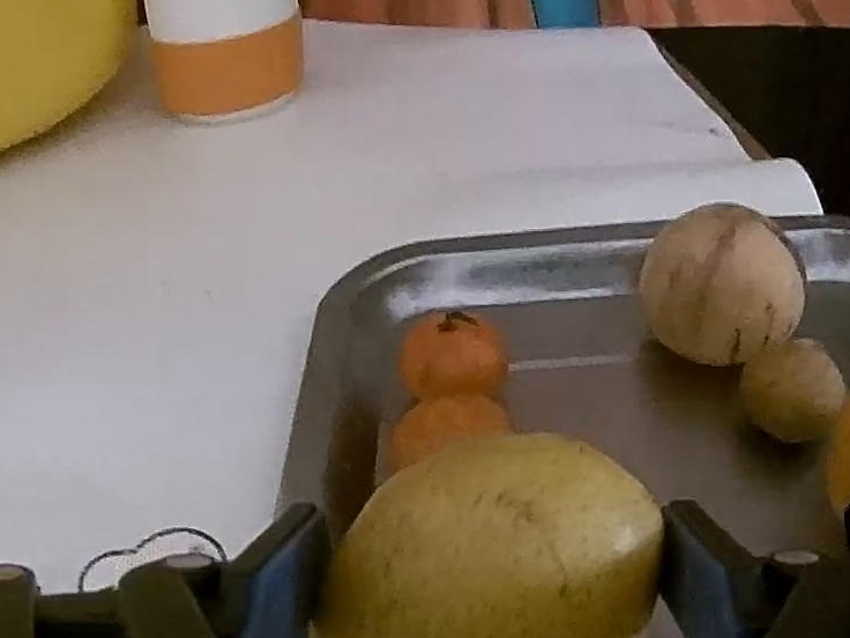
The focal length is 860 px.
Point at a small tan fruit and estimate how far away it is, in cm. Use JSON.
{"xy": [791, 388], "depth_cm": 21.1}
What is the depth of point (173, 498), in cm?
21.1
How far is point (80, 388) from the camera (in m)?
0.246
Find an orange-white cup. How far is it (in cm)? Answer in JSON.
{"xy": [220, 20], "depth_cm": 37.2}
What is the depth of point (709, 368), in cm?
24.9
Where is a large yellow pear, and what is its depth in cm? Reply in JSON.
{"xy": [484, 587], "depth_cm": 11.9}
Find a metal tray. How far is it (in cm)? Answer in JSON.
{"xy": [601, 250], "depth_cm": 28.1}
